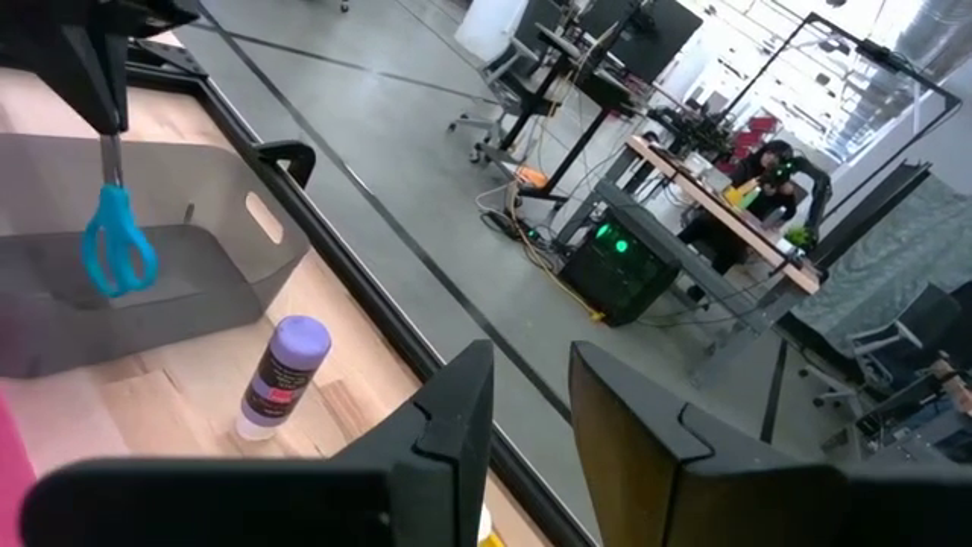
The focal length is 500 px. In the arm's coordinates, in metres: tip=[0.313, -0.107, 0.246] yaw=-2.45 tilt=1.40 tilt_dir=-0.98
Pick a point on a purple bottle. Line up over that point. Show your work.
Purple bottle: at (298, 347)
Spot straight below the gripper: below the picture
Offset right in the picture ≈ -0.046 m
Offset up in the picture ≈ 0.142 m
Picture right, in the arm's axes = (cos(yaw), sin(yaw)) = (cos(-2.45), sin(-2.45)) = (-0.770, -0.638)
Picture up, in the arm's axes = (-sin(yaw), cos(yaw)) = (0.638, -0.770)
Move = offset right × picture right + offset up × picture up = -0.046 × (-0.770, -0.638) + 0.142 × (0.638, -0.770) = (0.126, -0.080) m
Goal = tip + move = (0.313, -0.107) + (0.126, -0.080) = (0.439, -0.187) m
Distance to move = √(0.126² + (-0.080)²) = 0.149 m
Lined up already (within 0.02 m)? 0.149 ≥ 0.02, so no
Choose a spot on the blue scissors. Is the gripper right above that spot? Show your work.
Blue scissors: at (113, 221)
Spot straight below the gripper: below the picture
Offset right in the picture ≈ -0.181 m
Offset up in the picture ≈ 0.198 m
Picture right, in the arm's axes = (cos(yaw), sin(yaw)) = (cos(-2.45), sin(-2.45)) = (-0.770, -0.638)
Picture up, in the arm's axes = (-sin(yaw), cos(yaw)) = (0.638, -0.770)
Move = offset right × picture right + offset up × picture up = -0.181 × (-0.770, -0.638) + 0.198 × (0.638, -0.770) = (0.266, -0.037) m
Goal = tip + move = (0.313, -0.107) + (0.266, -0.037) = (0.579, -0.144) m
Distance to move = √(0.266² + (-0.037)²) = 0.269 m
Lined up (within 0.02 m)? 0.269 ≥ 0.02, so no
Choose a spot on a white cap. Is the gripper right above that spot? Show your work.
White cap: at (251, 432)
Spot straight below the gripper: below the picture
Offset right in the picture ≈ -0.049 m
Offset up in the picture ≈ 0.140 m
Picture right, in the arm's axes = (cos(yaw), sin(yaw)) = (cos(-2.45), sin(-2.45)) = (-0.770, -0.638)
Picture up, in the arm's axes = (-sin(yaw), cos(yaw)) = (0.638, -0.770)
Move = offset right × picture right + offset up × picture up = -0.049 × (-0.770, -0.638) + 0.140 × (0.638, -0.770) = (0.127, -0.077) m
Goal = tip + move = (0.313, -0.107) + (0.127, -0.077) = (0.440, -0.184) m
Distance to move = √(0.127² + (-0.077)²) = 0.149 m
Lined up (within 0.02 m)? 0.149 ≥ 0.02, so no
